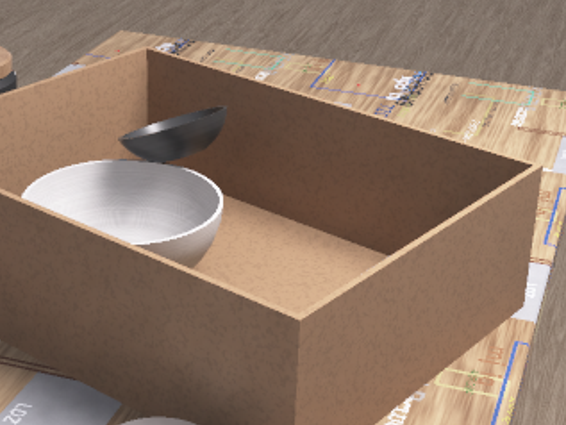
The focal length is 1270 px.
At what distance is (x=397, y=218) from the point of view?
3.409 ft

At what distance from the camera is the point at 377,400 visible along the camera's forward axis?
2.751 ft

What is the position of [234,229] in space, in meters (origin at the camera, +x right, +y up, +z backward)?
(-0.041, -0.014, -1.090)

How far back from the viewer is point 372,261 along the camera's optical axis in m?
1.047

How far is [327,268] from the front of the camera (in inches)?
40.67

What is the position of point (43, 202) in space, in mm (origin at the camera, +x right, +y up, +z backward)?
(-190, 8, -1011)

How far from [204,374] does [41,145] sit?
364mm

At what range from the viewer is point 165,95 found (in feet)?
3.799

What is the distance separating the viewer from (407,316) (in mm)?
838

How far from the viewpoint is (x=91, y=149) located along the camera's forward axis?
113.4 centimetres

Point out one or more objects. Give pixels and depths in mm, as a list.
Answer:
- bowl [177, 136]: 1001 mm

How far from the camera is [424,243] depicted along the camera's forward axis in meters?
0.825
